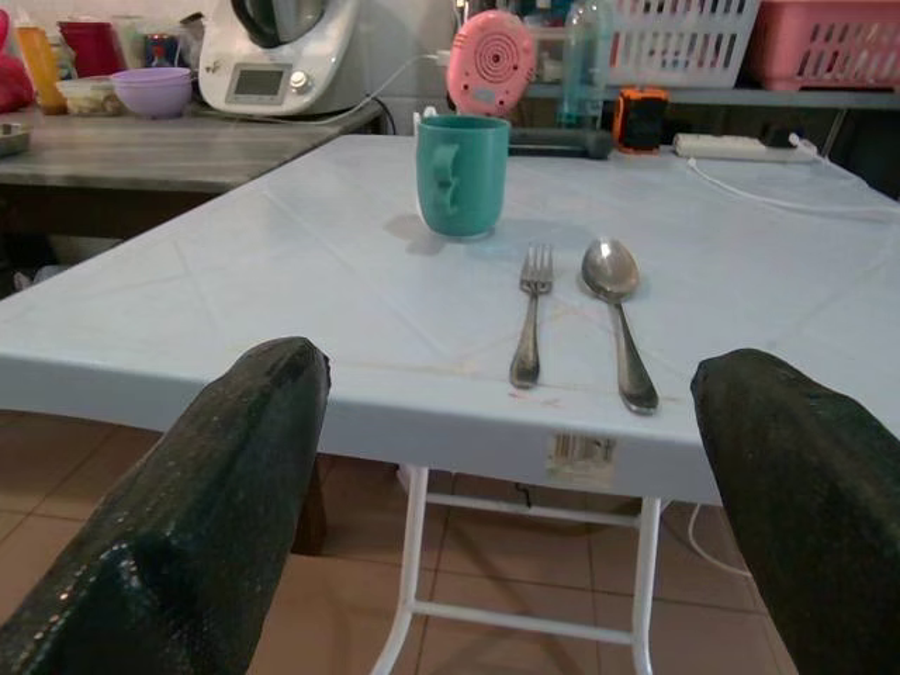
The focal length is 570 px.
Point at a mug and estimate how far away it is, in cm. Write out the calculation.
Position in the image: (460, 151)
Endpoints: (416, 173), (503, 179)
Apparent span = √((503 − 416)² + (179 − 173)²) = 87 px
Physical span ≈ 7.2 cm
Depth = focal length × physical span / apparent span = 570 × 7.2 / 87 = 47.2 cm
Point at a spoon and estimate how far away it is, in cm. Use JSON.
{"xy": [611, 274], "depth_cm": 40.7}
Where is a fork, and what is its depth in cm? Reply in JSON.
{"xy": [536, 280], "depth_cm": 42.1}
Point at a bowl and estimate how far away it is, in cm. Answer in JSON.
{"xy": [151, 94], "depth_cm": 105.5}
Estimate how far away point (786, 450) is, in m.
0.075
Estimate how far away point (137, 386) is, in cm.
31.4
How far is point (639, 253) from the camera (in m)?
0.481
